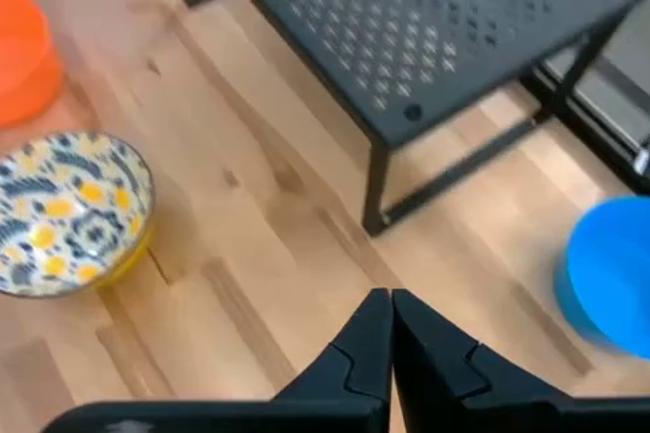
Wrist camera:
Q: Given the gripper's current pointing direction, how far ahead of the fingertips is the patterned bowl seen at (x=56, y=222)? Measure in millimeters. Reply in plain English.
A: The gripper's remaining advance to be level with the patterned bowl seen at (x=56, y=222) is 208 millimeters.
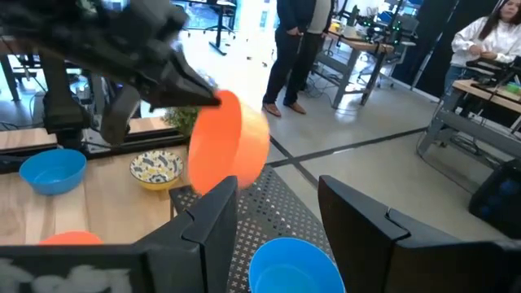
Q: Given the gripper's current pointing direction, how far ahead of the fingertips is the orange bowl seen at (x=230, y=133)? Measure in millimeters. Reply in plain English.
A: The gripper's remaining advance to be level with the orange bowl seen at (x=230, y=133) is 203 millimeters.
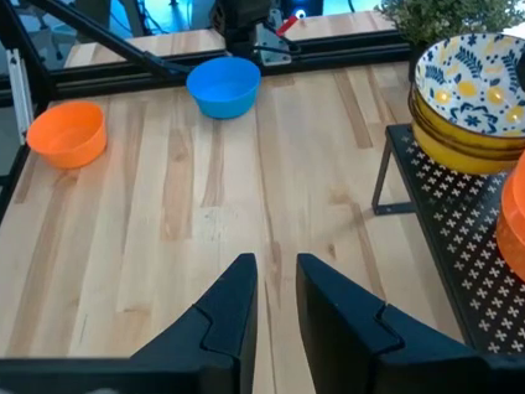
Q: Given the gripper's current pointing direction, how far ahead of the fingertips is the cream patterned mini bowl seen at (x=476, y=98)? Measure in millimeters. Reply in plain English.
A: The gripper's remaining advance to be level with the cream patterned mini bowl seen at (x=476, y=98) is 280 millimeters.
